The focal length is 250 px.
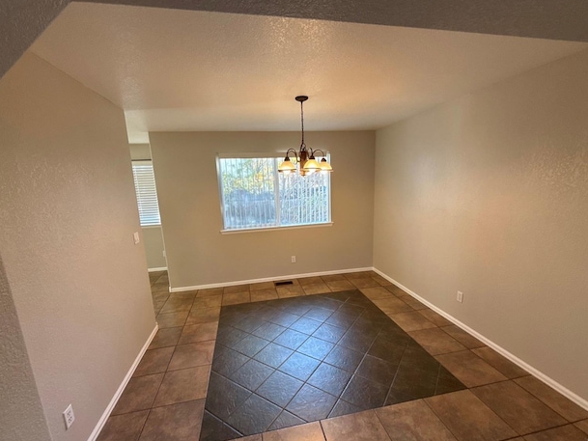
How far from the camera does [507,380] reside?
1.96m

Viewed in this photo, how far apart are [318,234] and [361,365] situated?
2317 mm

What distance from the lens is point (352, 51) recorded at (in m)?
1.52

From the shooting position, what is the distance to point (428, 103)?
8.85 ft

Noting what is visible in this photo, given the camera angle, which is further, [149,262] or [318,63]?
[149,262]

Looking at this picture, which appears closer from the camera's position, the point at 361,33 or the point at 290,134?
the point at 361,33

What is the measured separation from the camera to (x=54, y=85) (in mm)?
1549

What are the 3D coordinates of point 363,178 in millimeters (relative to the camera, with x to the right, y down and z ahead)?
(1194, -724, 4259)

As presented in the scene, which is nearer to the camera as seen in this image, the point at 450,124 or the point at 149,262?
the point at 450,124

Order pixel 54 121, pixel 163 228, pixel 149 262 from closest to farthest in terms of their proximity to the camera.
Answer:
pixel 54 121
pixel 163 228
pixel 149 262

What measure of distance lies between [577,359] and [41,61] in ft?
12.9

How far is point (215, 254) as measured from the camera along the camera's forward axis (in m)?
3.99

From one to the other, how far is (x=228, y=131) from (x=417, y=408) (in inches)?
150

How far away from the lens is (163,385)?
2.09 metres

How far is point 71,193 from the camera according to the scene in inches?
64.1

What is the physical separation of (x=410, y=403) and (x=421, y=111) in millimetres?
2991

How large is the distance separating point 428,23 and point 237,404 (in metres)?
2.49

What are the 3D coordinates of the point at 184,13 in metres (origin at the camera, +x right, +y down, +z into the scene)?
(-0.48, -0.92, 1.13)

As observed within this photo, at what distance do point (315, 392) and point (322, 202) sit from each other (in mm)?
2884

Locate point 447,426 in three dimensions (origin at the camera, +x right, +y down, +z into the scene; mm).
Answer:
(1020, 1365, 1620)

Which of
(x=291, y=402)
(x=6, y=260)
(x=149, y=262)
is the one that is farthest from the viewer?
(x=149, y=262)

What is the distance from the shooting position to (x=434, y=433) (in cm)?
157

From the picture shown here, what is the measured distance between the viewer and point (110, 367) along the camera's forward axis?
6.27 feet
